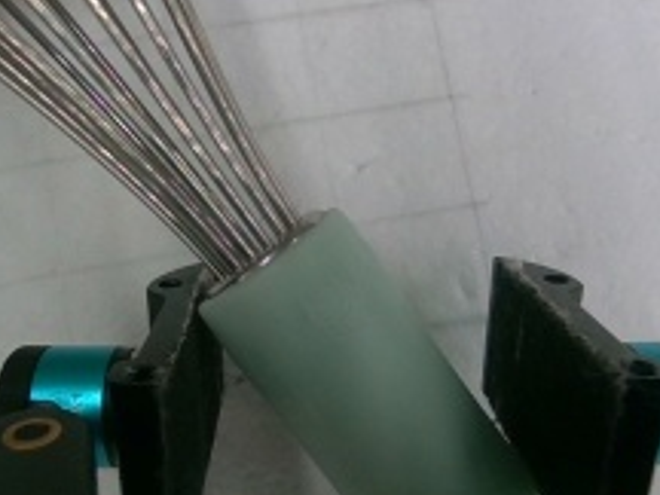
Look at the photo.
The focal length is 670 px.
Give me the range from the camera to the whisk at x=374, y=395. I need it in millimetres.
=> The depth is 81 millimetres.
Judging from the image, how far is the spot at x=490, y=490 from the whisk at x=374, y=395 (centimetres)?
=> Roughly 1.7 centimetres.
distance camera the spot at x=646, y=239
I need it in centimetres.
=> Around 12.1 centimetres.
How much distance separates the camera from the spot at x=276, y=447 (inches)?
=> That's 4.3 inches.
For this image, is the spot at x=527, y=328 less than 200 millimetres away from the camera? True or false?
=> true
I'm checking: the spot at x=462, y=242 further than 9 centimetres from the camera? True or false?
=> true
